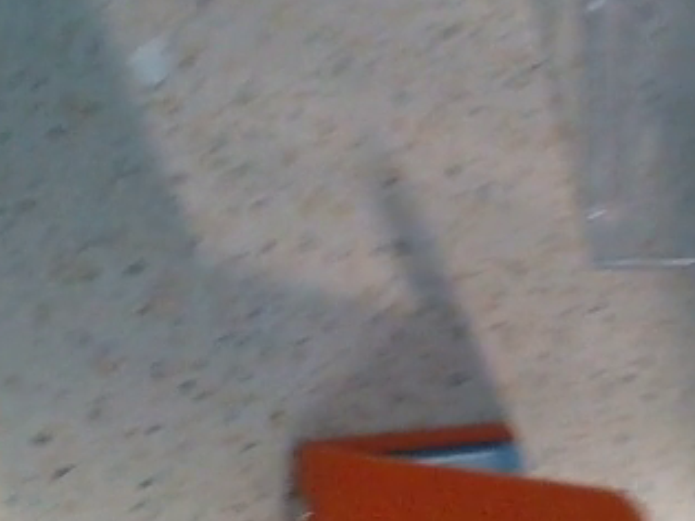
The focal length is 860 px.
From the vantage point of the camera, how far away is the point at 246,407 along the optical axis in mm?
187

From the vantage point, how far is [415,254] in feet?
0.703

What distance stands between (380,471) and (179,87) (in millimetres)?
91

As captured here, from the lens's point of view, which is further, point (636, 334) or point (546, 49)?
point (636, 334)

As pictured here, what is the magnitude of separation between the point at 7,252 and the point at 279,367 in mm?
63

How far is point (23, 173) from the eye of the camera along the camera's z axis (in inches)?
6.34

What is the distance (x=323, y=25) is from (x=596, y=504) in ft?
0.393

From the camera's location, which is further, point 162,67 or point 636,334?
point 636,334

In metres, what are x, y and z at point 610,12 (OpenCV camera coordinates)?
(0.078, -0.074, 0.258)

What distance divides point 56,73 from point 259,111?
0.044 m

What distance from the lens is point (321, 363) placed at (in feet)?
0.649

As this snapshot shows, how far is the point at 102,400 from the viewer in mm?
168

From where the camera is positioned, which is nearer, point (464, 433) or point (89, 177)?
point (89, 177)

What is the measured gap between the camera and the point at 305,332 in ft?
0.641

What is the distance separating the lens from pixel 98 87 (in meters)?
0.170

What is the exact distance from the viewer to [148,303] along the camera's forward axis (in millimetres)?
175

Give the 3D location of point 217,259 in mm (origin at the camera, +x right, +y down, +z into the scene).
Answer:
(-28, 0, 183)

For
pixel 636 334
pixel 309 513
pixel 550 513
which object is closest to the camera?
pixel 550 513

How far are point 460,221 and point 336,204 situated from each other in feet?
0.127

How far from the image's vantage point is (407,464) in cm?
17.8

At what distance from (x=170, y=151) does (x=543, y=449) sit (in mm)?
134

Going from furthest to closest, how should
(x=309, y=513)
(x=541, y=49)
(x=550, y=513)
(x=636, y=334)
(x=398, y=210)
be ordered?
(x=636, y=334), (x=541, y=49), (x=398, y=210), (x=309, y=513), (x=550, y=513)

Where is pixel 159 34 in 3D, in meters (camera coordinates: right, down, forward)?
(-0.038, -0.046, 0.177)
